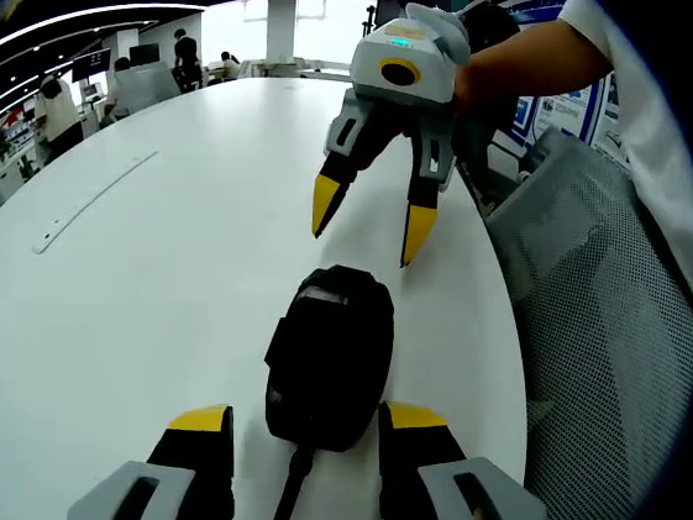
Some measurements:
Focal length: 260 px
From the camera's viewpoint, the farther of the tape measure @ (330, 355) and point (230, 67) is point (230, 67).
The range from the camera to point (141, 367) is 13.0 cm.
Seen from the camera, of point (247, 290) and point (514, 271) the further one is point (514, 271).
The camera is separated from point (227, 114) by 57.8 cm.
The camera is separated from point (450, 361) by 17.9 cm.
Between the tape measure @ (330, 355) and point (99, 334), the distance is 19.8 cm.
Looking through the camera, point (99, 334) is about 13.5 cm away.
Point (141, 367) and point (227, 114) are 67.4 cm apart.
